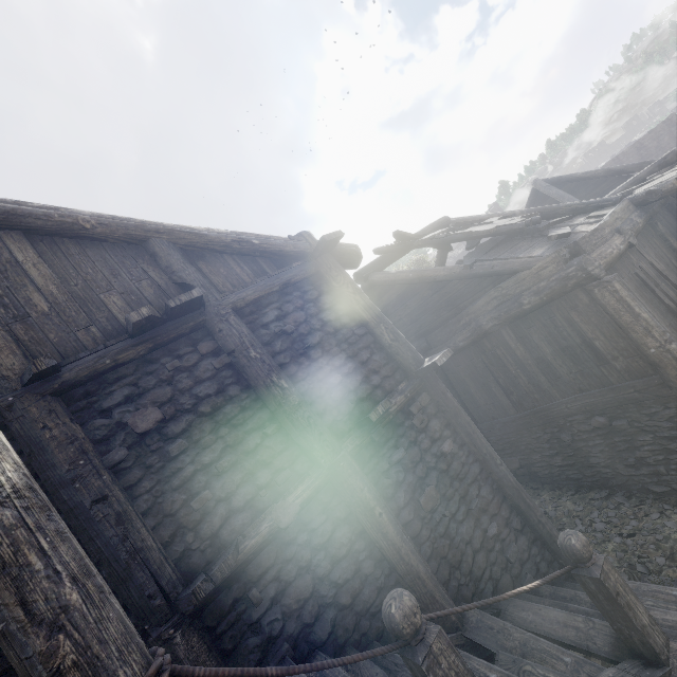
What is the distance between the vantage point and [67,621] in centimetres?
168

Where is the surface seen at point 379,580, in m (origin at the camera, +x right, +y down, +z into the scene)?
(0.54, 3.20, 4.48)

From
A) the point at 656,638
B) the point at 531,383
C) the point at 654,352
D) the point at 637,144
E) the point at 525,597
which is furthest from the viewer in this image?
the point at 637,144

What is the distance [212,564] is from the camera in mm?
3768

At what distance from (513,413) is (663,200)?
27.3 ft

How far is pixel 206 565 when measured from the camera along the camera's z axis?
12.5 ft

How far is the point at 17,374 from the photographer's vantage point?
3.73 meters

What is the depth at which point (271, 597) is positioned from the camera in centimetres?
392

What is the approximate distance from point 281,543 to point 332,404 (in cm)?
196

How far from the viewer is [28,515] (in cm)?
181

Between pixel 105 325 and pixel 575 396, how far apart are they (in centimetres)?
880

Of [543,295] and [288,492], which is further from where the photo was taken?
[543,295]

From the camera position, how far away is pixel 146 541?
3619mm

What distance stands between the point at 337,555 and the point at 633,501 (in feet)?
21.9

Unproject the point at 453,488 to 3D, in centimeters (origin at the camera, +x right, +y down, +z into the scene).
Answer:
(190, 248, 561)

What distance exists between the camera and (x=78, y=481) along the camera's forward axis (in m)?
3.57

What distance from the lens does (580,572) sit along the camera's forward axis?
3.45 m

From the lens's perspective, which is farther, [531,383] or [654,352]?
[531,383]

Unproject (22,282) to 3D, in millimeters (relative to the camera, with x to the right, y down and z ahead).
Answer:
(-3964, -697, 4250)

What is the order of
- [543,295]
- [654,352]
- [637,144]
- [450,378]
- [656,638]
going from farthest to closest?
1. [637,144]
2. [450,378]
3. [543,295]
4. [654,352]
5. [656,638]

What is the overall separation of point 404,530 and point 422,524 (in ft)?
1.31

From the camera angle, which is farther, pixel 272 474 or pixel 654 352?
pixel 654 352

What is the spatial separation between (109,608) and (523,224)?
356 inches
